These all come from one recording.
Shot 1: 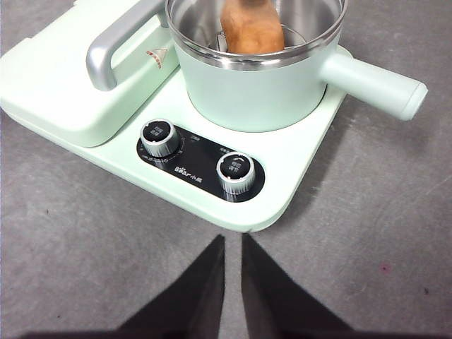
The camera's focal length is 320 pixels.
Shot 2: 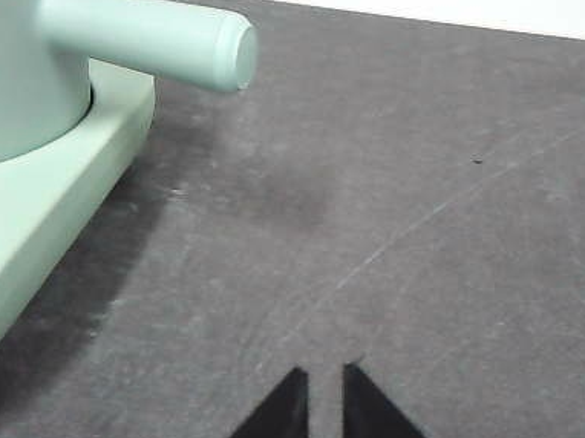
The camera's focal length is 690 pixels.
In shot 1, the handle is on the right.
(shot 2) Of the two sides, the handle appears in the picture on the left.
